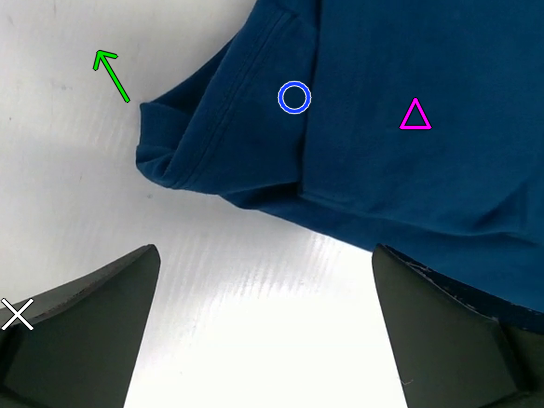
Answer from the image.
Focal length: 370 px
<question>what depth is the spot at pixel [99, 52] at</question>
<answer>about 17.4 cm</answer>
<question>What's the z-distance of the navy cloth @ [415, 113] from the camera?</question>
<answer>about 18.6 cm</answer>
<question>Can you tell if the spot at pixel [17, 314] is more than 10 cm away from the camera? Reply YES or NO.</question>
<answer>NO</answer>
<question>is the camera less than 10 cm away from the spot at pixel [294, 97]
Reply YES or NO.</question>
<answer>NO</answer>
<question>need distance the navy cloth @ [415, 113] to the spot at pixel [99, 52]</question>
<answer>about 15.8 cm</answer>
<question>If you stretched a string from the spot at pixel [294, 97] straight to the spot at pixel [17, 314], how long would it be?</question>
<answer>about 13.7 cm</answer>
